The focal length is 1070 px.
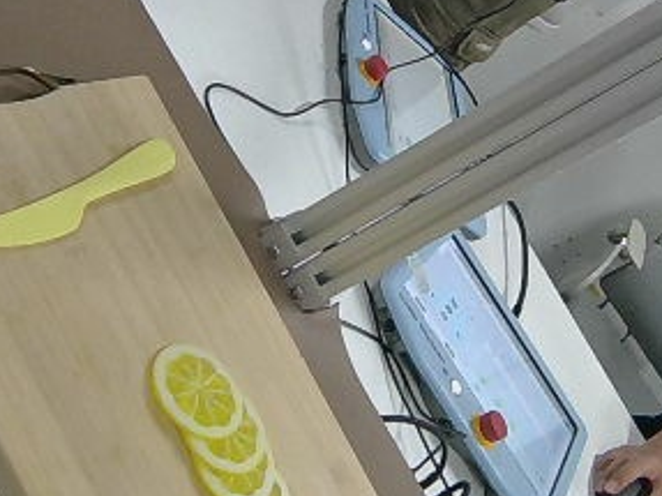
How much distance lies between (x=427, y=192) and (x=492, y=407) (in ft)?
1.49

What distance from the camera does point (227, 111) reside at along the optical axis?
3.278 feet

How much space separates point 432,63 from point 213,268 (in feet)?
2.47

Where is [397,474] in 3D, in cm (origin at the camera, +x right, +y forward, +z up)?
(4.8, 76.5, -15.7)

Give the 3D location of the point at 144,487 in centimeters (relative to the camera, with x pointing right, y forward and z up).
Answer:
(-9.2, 55.8, -11.8)

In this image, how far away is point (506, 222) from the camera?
1.38m

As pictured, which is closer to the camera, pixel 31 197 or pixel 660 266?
pixel 31 197

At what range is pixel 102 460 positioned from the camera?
54.7 centimetres

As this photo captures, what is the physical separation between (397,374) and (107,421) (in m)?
0.49

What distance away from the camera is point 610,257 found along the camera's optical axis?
90.45 inches

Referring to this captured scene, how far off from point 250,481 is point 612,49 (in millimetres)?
321

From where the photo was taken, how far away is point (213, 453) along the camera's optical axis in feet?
1.94

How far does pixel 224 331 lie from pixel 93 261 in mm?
99

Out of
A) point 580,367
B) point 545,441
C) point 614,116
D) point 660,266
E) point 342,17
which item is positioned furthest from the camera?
point 660,266

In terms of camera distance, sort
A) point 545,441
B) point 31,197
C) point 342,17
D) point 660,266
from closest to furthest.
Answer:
point 31,197
point 545,441
point 342,17
point 660,266

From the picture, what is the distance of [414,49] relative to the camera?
1328 millimetres

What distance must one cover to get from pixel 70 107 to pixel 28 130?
0.132ft

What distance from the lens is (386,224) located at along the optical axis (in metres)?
0.70

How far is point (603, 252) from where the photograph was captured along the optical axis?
2.38 metres

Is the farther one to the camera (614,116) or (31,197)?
(614,116)

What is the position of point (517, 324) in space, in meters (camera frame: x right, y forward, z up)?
(0.210, 1.200, -0.086)

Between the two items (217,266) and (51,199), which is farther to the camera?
(217,266)

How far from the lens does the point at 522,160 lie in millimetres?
655
